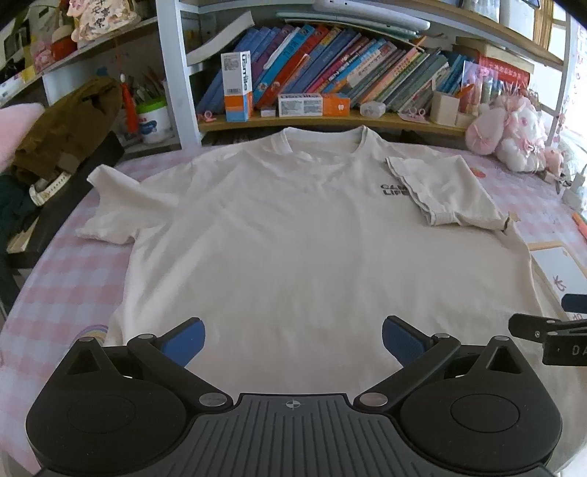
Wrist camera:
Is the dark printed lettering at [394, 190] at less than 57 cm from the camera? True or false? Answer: True
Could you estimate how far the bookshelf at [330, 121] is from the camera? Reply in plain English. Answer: Along the camera's viewing axis, the bookshelf at [330, 121] is 50.2 cm out.
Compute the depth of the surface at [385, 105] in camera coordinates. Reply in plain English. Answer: Relative to the camera, the surface at [385, 105] sits at a depth of 53.0 cm.
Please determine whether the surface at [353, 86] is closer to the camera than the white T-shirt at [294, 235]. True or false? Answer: False
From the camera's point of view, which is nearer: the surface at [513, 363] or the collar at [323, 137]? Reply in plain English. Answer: Out of the surface at [513, 363] and the collar at [323, 137], closest to the camera is the surface at [513, 363].
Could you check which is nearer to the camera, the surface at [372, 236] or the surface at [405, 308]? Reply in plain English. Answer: Of the surface at [372, 236] and the surface at [405, 308], nearest the camera position is the surface at [405, 308].
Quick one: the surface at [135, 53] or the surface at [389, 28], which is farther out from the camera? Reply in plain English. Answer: Of the pair the surface at [389, 28] and the surface at [135, 53], the one farther out is the surface at [135, 53].
